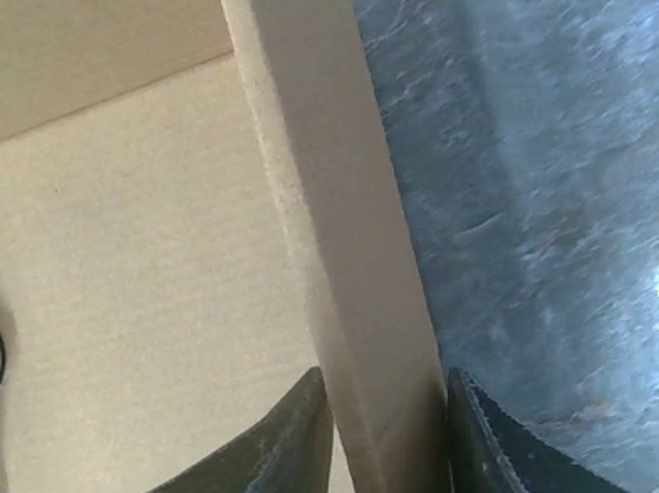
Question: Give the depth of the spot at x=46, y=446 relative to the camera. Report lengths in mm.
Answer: 197 mm

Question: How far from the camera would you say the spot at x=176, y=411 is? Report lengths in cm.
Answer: 18.0 cm

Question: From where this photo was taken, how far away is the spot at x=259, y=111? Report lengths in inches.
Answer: 4.0 in

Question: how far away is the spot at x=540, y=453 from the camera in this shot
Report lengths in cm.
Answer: 9.0 cm

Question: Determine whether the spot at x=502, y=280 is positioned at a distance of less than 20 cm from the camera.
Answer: yes

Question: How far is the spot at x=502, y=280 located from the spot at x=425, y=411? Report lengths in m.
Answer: 0.038 m

